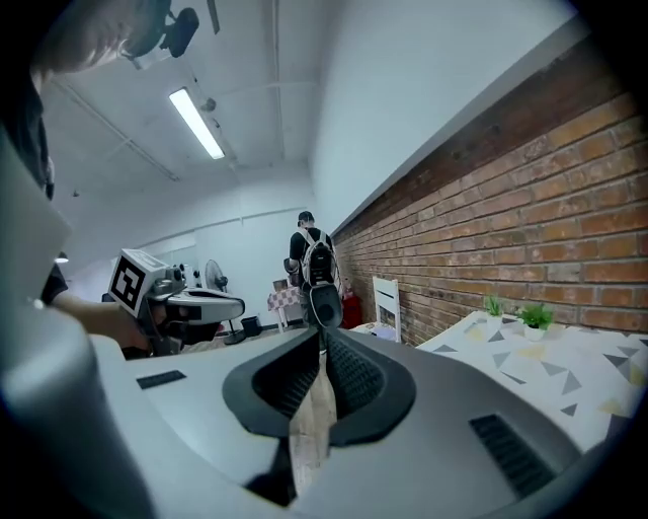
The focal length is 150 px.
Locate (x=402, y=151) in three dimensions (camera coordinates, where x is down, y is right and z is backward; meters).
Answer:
(-0.446, 0.327, -0.551)

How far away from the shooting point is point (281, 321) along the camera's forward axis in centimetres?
254.2

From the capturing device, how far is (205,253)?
96.81 inches

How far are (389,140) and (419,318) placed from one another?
3.325 feet

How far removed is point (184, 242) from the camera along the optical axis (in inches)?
98.96

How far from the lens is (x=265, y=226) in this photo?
2.65m

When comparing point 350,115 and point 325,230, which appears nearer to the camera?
point 350,115

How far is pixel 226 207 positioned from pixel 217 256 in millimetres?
944

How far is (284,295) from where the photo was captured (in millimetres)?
2123

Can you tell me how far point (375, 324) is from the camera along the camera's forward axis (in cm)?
121.7

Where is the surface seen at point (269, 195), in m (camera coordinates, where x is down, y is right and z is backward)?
(-1.111, -1.060, -2.658)

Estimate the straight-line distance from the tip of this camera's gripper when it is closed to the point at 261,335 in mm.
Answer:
2951

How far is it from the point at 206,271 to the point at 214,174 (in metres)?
1.92

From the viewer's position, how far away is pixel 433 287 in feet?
2.29

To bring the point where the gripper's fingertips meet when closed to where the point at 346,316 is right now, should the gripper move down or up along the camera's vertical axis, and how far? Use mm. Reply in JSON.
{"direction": "down", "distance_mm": 758}

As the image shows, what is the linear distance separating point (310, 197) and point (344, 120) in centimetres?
188.1

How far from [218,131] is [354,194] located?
2.25 metres

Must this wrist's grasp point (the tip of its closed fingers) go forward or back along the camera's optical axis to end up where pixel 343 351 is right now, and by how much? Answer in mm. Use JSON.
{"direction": "back", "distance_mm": 20}

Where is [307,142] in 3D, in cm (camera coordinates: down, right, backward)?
(-195.2, -33.8, -231.1)

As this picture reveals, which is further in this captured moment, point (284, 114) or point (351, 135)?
point (284, 114)

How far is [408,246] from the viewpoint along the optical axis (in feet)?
2.82

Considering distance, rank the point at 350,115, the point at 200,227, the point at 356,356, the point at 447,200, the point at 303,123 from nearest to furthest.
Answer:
the point at 356,356 < the point at 447,200 < the point at 350,115 < the point at 303,123 < the point at 200,227

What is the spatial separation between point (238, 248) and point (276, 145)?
1.99m

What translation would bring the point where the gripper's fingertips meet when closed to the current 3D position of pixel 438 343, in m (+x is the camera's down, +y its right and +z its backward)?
(0.225, 0.359, -0.273)

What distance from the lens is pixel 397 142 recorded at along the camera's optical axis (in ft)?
1.83

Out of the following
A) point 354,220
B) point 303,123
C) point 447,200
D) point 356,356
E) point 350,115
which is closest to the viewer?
point 356,356

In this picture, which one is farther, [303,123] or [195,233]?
[195,233]
